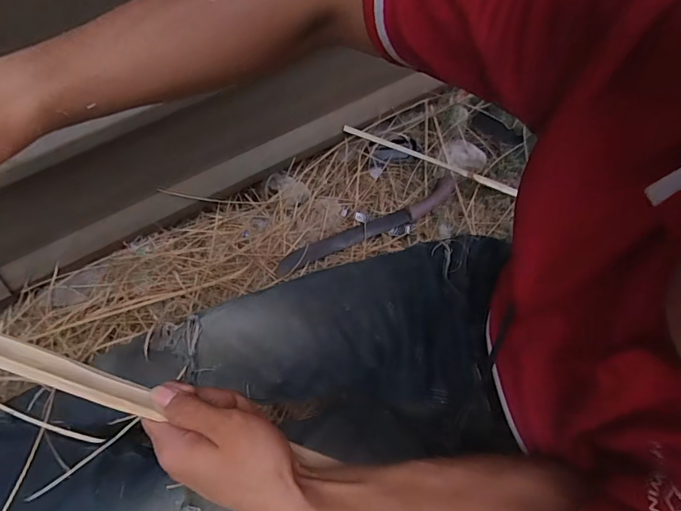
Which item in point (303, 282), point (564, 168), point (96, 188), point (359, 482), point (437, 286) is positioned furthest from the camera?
point (96, 188)

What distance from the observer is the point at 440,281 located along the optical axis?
523 mm

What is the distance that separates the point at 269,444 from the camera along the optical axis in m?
0.309

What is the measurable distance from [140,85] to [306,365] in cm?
36.7

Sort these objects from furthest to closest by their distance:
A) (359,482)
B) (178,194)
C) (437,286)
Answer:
(178,194), (437,286), (359,482)

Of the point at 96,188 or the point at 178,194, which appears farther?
the point at 178,194

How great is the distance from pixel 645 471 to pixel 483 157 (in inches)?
30.31

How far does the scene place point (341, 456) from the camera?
52.4 cm

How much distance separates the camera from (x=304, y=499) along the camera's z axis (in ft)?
0.997

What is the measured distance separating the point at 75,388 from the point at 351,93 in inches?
26.54

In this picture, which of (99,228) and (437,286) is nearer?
(437,286)

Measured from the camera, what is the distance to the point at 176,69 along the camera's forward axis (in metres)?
0.309

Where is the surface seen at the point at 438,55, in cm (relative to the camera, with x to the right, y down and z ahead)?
(6.4, -13.1, 28.5)

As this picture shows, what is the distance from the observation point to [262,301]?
22.96 inches

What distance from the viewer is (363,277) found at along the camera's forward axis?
561 millimetres

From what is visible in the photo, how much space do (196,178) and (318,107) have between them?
0.266m

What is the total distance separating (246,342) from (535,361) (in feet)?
1.112

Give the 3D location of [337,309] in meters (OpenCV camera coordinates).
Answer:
(-0.003, 0.067, 0.541)

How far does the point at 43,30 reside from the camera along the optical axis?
0.497 metres

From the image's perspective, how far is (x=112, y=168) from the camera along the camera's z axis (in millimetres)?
717

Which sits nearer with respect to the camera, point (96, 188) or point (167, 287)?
point (96, 188)

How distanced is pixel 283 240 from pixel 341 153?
0.240m

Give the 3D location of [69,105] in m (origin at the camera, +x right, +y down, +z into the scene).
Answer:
(-0.183, -0.101, 0.295)
